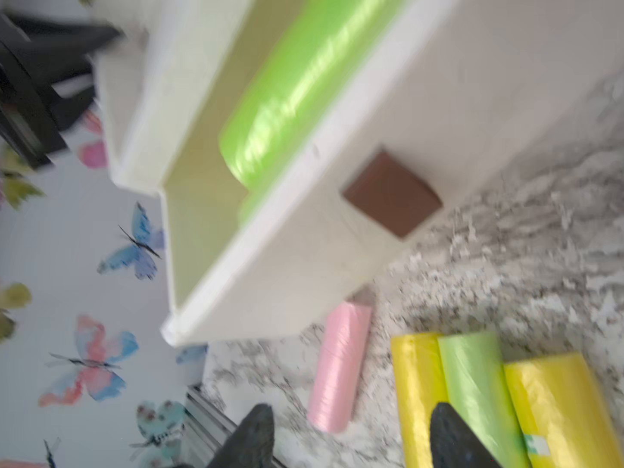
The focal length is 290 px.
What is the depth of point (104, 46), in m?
0.217
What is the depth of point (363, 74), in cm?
8.1
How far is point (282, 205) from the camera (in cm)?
10.0
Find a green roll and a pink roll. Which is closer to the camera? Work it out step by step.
Green roll: at (471, 354), depth ≈ 21.5 cm
Pink roll: at (333, 390), depth ≈ 31.0 cm
Compare the depths: 21.5 < 31.0
Closer: green roll
